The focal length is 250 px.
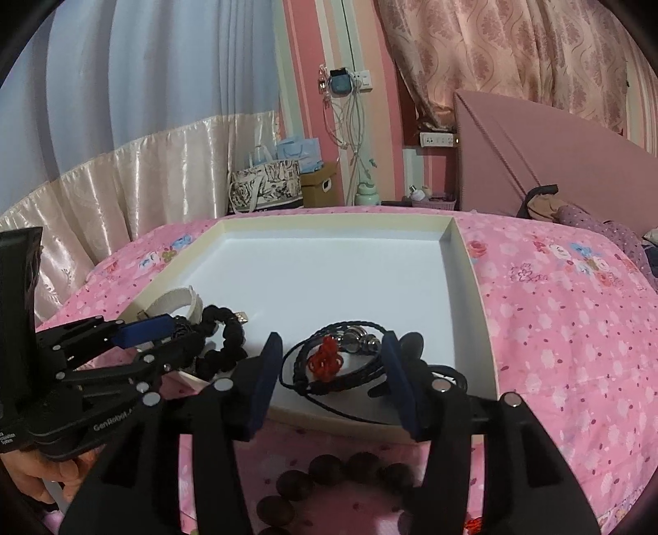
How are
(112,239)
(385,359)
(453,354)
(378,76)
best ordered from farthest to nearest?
1. (378,76)
2. (112,239)
3. (453,354)
4. (385,359)

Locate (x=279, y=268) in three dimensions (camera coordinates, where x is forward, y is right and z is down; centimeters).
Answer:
(28.3, -5.6, -0.2)

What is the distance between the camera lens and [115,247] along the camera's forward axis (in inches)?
17.43

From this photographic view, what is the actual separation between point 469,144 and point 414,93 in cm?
29.7

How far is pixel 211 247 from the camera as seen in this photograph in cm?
33.9

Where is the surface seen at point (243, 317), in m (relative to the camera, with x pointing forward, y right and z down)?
(0.221, -0.078, 0.043)

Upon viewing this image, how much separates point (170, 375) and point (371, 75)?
1.137m

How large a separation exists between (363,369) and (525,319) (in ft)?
0.487

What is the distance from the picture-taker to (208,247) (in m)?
0.334

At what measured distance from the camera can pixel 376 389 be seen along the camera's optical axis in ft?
0.440

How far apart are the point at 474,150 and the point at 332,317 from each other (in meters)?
0.936

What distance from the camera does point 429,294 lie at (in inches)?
8.54

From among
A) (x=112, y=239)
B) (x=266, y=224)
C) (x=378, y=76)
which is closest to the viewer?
(x=266, y=224)

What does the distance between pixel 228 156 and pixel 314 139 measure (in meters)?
0.487

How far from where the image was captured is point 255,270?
0.948 ft

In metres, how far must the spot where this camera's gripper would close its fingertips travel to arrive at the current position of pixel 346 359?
0.052

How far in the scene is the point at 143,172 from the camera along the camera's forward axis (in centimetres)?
46.4

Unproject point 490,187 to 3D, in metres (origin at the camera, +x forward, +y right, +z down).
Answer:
(0.818, 0.634, -0.329)

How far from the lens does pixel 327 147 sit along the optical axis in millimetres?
1047

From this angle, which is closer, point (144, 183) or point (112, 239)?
point (112, 239)

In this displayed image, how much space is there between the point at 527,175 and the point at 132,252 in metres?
1.294

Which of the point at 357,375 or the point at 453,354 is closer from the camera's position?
the point at 357,375

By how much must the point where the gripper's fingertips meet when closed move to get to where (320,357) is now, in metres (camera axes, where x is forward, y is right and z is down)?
(0.001, -0.006, 0.010)

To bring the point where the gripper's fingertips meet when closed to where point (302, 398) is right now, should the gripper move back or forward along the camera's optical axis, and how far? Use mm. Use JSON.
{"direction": "forward", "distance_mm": 24}

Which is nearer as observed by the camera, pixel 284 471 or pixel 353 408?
pixel 284 471

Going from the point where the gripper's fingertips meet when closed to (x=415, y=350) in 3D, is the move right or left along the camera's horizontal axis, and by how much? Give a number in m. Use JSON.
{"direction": "right", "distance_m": 0.046}

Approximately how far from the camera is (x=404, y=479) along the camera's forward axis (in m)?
0.090
